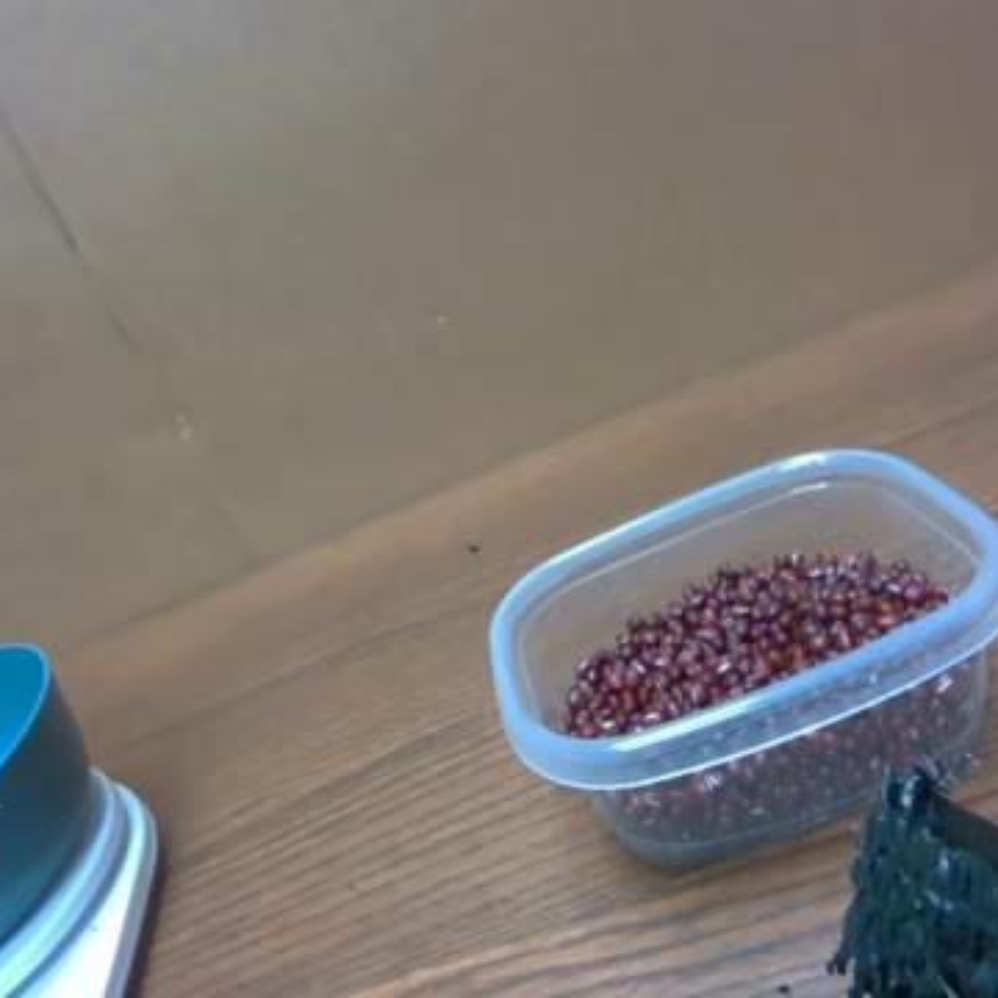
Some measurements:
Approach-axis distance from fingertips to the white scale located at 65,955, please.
About 16.7 centimeters.
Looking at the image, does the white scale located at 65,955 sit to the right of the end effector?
nope
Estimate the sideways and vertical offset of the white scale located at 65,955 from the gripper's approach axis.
14.2 centimeters left / 23.4 centimeters down.
